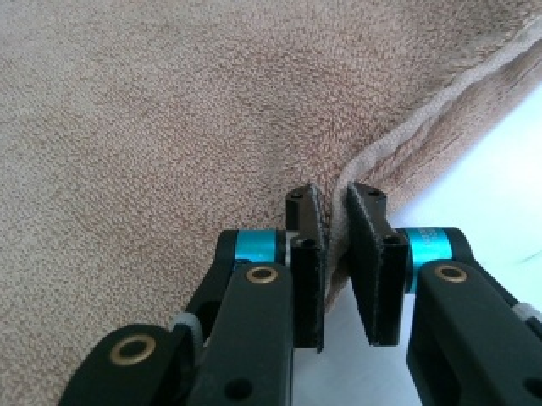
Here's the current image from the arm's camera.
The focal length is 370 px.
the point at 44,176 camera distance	129 mm.
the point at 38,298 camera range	104 mm.
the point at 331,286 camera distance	93 mm.
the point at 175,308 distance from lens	99 mm.
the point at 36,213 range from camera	121 mm.
